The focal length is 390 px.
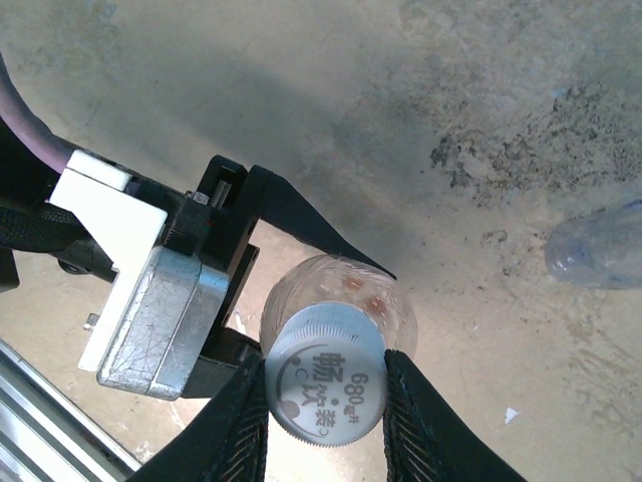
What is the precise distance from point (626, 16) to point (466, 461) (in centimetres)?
45.5

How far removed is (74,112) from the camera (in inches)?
15.64

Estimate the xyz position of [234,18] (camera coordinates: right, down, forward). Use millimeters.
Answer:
(-87, -219, 389)

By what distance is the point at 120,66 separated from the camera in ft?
1.302

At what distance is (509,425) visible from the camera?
0.328m

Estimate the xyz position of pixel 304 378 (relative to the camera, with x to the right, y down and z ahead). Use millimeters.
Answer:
(-4, 32, 89)

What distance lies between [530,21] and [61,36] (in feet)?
1.534

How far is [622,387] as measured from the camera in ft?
1.057

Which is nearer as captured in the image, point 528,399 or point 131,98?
point 528,399

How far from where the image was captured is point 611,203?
0.337 metres

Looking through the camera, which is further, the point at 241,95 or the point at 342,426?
the point at 241,95

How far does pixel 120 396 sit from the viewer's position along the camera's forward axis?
0.364 m

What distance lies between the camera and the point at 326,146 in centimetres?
36.7

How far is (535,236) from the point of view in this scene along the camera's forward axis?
34.1 centimetres

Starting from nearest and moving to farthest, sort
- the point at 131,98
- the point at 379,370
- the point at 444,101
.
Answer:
the point at 379,370 → the point at 444,101 → the point at 131,98

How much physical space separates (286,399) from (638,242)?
0.746 feet

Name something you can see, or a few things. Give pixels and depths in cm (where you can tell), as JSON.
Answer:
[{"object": "clear bottle", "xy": [346, 291]}, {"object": "white cap", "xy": [323, 380], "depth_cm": 8.9}]

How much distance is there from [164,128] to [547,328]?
1.304ft
